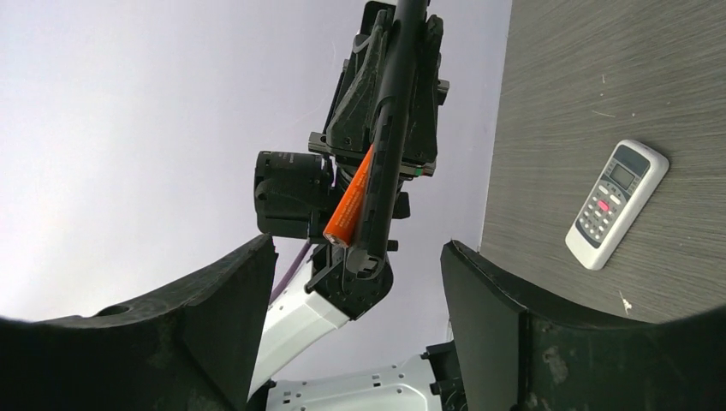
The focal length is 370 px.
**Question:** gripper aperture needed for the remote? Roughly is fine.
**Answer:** To fit around the remote, the fingers should spread 50 millimeters.

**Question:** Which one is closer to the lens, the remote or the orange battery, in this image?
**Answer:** Between the orange battery and the remote, the nearer to the camera turns out to be the orange battery.

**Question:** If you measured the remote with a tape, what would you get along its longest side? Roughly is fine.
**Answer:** At full length, the remote measures close to 133 millimeters.

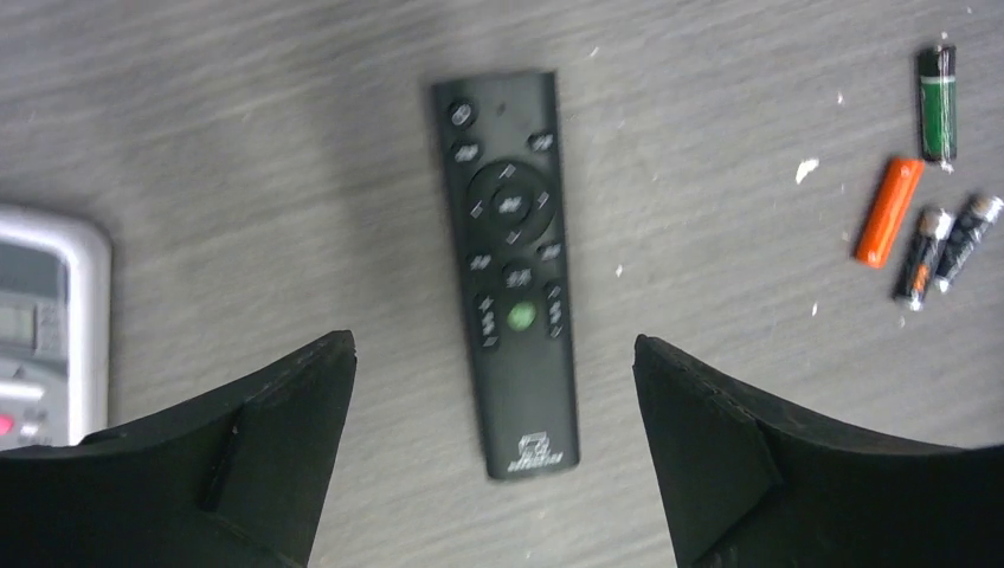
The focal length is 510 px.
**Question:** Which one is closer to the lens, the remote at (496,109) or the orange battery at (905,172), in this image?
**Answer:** Between the orange battery at (905,172) and the remote at (496,109), the nearer to the camera turns out to be the remote.

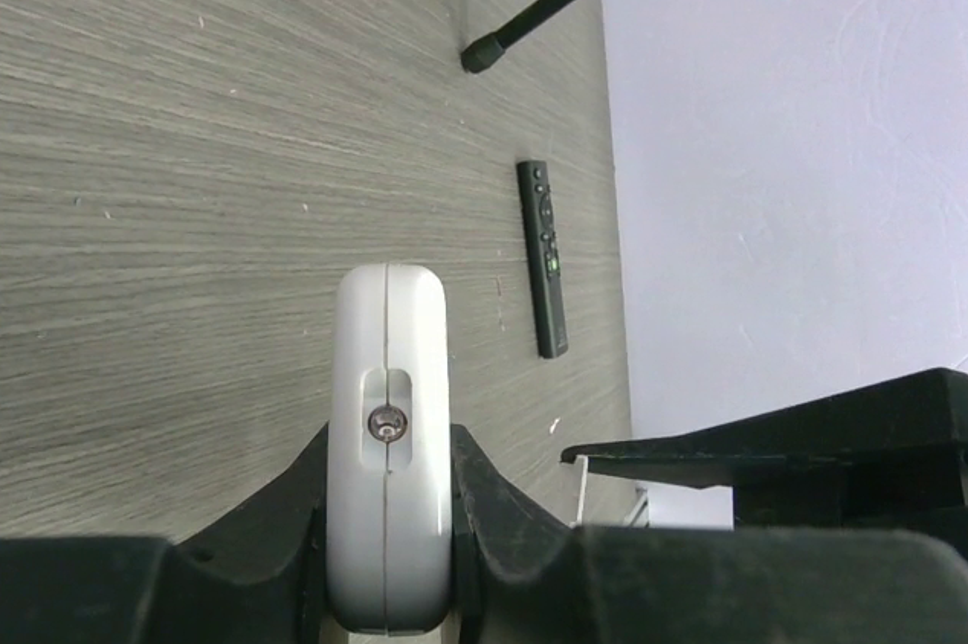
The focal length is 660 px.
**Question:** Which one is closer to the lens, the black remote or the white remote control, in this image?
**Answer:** Between the white remote control and the black remote, the nearer to the camera turns out to be the white remote control.

